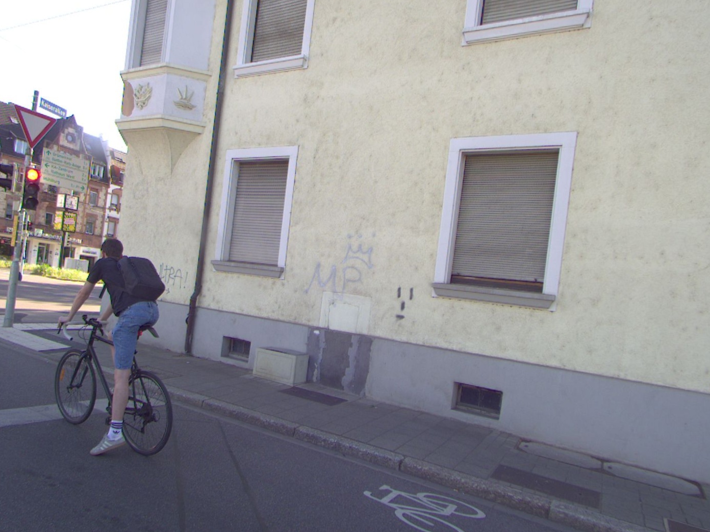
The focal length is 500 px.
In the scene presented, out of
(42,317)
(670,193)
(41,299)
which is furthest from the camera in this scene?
(41,299)

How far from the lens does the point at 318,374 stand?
24.7 ft

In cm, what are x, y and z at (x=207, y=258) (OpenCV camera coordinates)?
(-264, -14, 886)

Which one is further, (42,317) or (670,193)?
(42,317)

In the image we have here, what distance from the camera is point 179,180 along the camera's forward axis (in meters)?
9.32

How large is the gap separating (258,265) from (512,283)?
13.2 ft

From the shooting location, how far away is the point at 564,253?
6.29 m

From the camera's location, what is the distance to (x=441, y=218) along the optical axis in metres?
7.01

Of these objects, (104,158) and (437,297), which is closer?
(437,297)

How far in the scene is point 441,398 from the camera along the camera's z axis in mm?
6654

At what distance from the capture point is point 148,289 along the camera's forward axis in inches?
159

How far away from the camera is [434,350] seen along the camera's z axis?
6.80 m

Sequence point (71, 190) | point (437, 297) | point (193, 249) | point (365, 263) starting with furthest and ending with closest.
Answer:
1. point (71, 190)
2. point (193, 249)
3. point (365, 263)
4. point (437, 297)

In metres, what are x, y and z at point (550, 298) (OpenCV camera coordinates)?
(2.30, 0.38, 6.18)

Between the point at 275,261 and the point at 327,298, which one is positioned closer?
the point at 327,298

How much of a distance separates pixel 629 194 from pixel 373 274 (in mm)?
3267

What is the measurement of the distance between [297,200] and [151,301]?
420cm

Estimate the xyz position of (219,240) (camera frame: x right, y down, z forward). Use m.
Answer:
(-2.40, -0.44, 8.76)

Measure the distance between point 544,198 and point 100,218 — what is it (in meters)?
67.4

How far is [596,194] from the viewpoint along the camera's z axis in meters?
6.24

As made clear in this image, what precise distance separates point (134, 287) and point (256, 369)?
149 inches

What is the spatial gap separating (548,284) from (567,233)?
0.62 metres

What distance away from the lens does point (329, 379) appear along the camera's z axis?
7.42 metres
